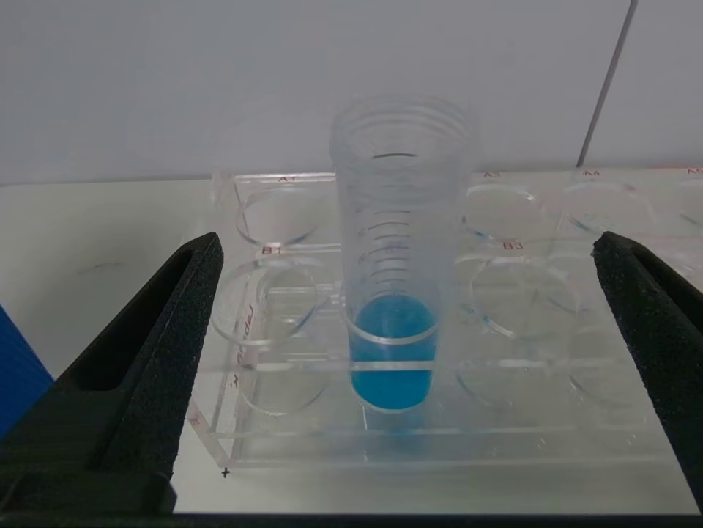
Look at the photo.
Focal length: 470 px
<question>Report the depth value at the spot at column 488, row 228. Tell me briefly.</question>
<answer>Somewhere near 25.5 centimetres.</answer>
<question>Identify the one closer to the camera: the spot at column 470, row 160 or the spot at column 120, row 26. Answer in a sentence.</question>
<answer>The spot at column 120, row 26 is closer.</answer>
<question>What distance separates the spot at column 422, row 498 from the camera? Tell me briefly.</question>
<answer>17.0 centimetres from the camera.</answer>
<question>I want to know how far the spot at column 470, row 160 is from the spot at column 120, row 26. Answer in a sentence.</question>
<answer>The distance is about 20.2 centimetres.</answer>
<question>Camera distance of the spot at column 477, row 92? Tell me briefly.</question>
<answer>Around 25.6 centimetres.</answer>
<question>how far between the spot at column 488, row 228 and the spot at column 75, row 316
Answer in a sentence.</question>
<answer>I'd say 21.9 centimetres.</answer>
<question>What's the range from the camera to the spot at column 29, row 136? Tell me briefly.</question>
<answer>Depth: 28.6 centimetres.</answer>
